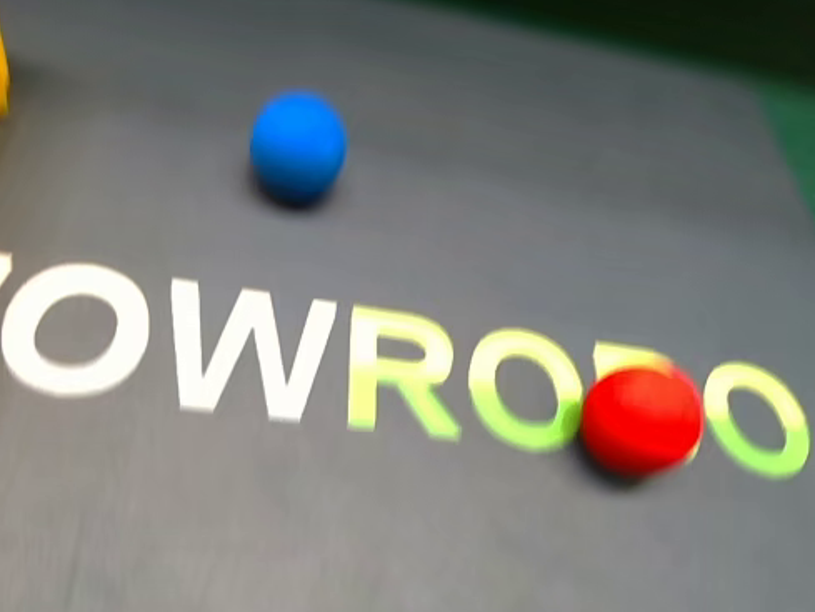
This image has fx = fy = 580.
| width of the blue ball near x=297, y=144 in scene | 32 mm. |
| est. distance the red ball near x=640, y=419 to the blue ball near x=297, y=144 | 133 mm. |
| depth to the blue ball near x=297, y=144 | 183 mm. |
